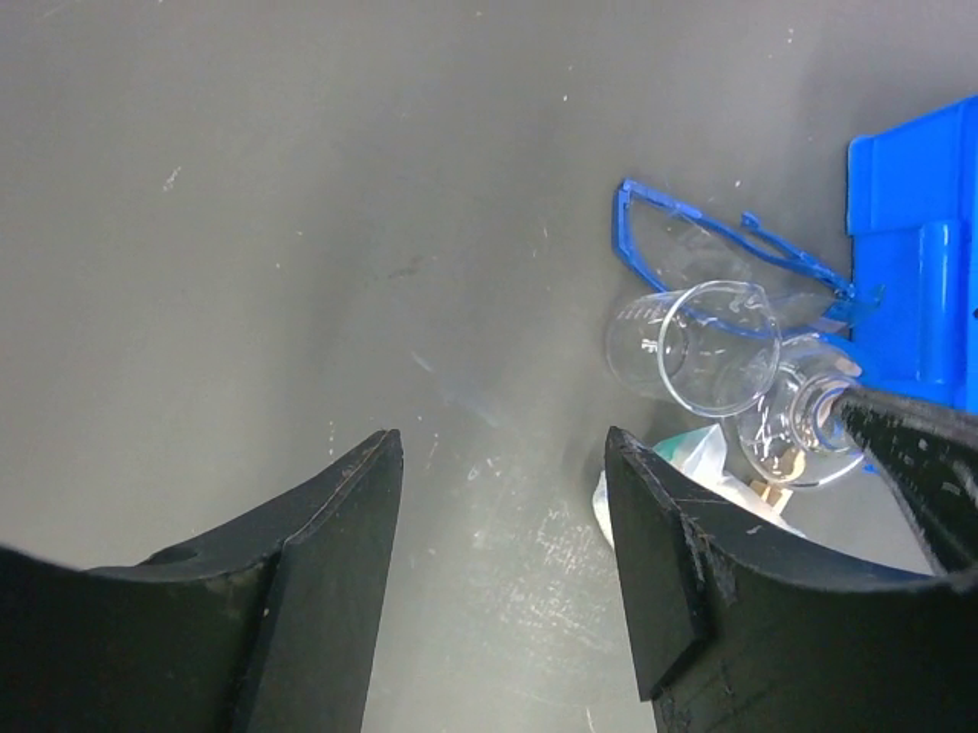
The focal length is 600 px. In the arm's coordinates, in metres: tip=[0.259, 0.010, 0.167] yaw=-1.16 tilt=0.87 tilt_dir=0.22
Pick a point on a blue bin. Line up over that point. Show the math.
Blue bin: at (911, 171)
Spot straight below the gripper: (437, 400)
Gap right in the picture ≈ 0.232 m
Gap up in the picture ≈ 0.113 m
Picture right, in the arm's axes = (cos(yaw), sin(yaw)) = (cos(-1.16), sin(-1.16)) = (0.399, -0.917)
Picture up, in the arm's axes = (-sin(yaw), cos(yaw)) = (0.917, 0.399)
Move = gap right × picture right + gap up × picture up = 0.232 × (0.399, -0.917) + 0.113 × (0.917, 0.399) = (0.196, -0.168) m
Goal = tip + move = (0.259, 0.010) + (0.196, -0.168) = (0.455, -0.158) m
Distance to move = √(0.196² + (-0.168)²) = 0.258 m
Lined up before the move (within 0.02 m)? 0.258 ≥ 0.02, so no
